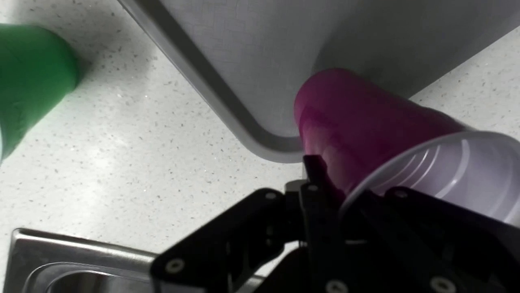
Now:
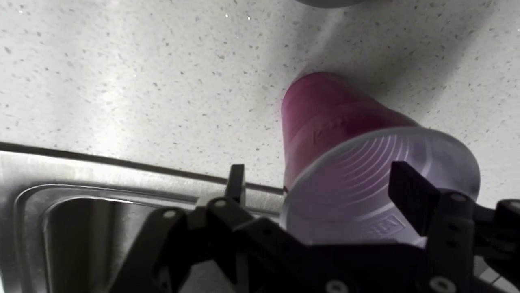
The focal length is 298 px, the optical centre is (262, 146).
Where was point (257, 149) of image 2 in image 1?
hidden
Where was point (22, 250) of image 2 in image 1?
out of view
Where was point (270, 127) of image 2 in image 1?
hidden
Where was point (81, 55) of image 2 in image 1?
[107, 177]
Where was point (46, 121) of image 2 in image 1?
[71, 217]
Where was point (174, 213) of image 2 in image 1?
on the gripper
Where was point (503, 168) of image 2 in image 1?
hidden
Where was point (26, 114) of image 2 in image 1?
[57, 211]
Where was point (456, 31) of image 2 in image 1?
hidden
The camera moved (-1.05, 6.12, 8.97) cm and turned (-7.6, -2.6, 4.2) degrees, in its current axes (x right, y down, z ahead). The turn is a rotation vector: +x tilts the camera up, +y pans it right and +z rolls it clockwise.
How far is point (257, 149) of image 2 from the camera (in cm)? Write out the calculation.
Same point in image 1: hidden, so can't triangulate
Depth by eye: about 25.1 cm
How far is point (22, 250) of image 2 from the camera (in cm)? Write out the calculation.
Same point in image 1: out of view, so can't triangulate
Depth by eye: about 28.7 cm
